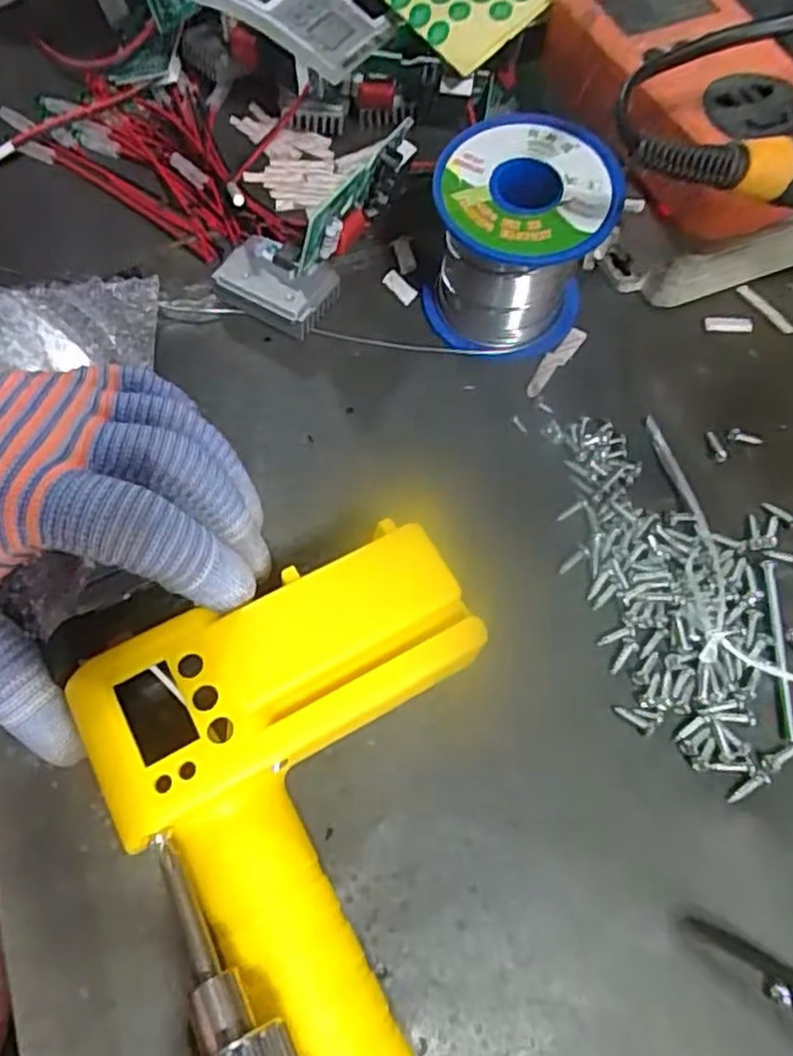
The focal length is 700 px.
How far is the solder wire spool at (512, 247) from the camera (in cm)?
27.5
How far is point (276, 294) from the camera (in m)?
0.287
